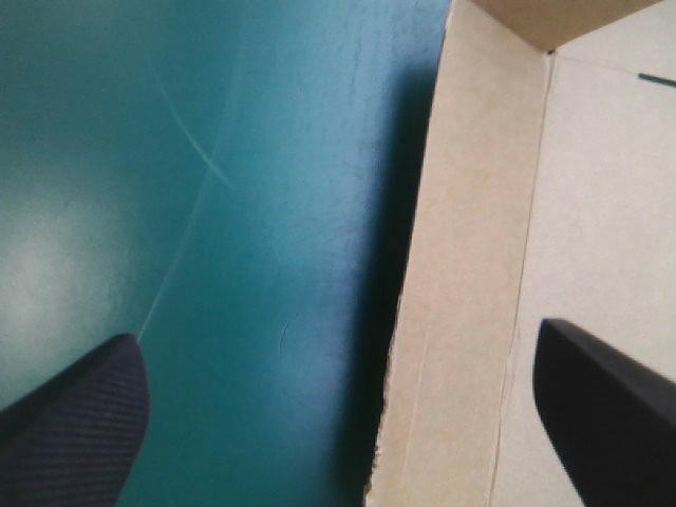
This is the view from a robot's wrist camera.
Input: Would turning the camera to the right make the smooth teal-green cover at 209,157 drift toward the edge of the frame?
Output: Yes.
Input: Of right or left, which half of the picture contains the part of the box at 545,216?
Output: Right.
